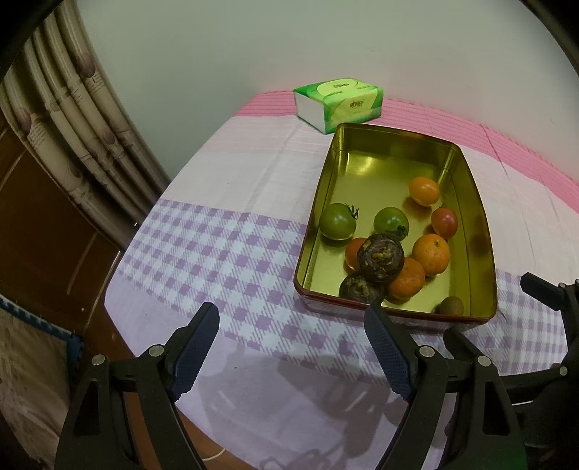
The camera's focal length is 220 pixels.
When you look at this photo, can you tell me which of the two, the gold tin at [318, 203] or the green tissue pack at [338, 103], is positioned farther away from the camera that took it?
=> The green tissue pack.
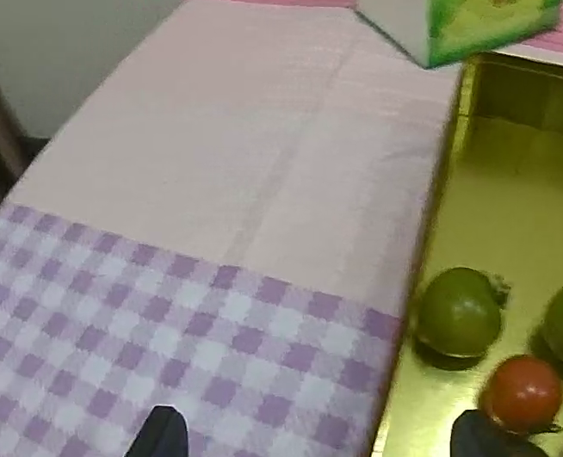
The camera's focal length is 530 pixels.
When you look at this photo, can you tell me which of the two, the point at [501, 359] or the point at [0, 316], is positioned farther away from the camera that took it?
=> The point at [0, 316].
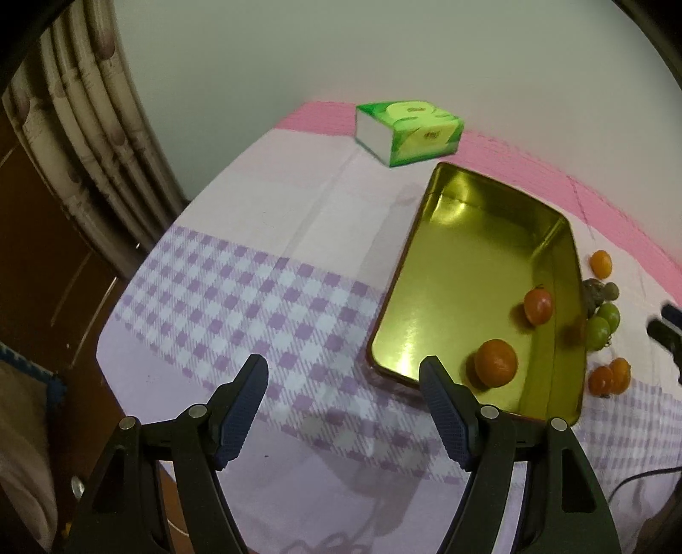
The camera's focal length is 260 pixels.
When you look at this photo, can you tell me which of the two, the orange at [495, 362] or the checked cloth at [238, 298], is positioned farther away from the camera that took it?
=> The checked cloth.
